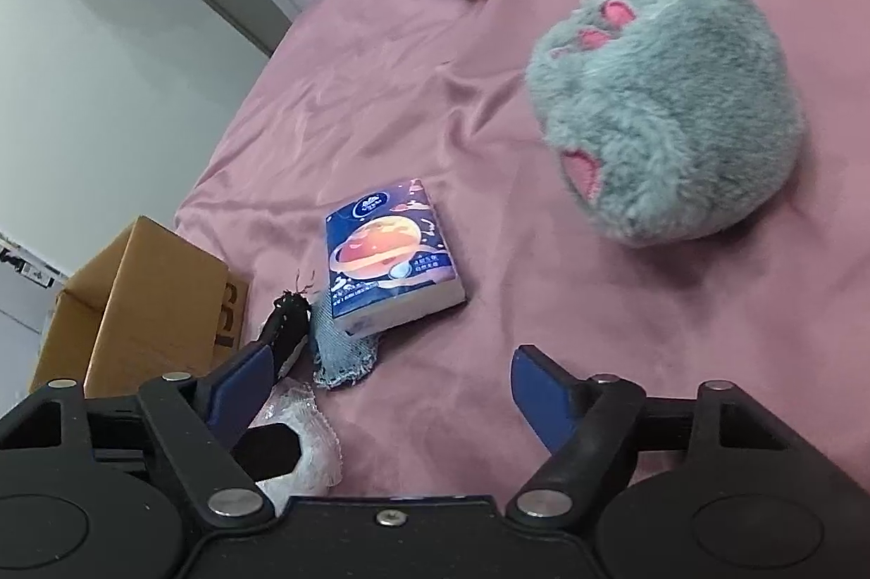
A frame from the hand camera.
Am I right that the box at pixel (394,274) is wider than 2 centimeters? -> yep
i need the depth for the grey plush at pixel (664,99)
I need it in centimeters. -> about 10.9 centimeters
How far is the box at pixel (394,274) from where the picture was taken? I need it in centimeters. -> about 19.9 centimeters
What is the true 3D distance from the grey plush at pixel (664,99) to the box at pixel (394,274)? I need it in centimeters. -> about 12.0 centimeters
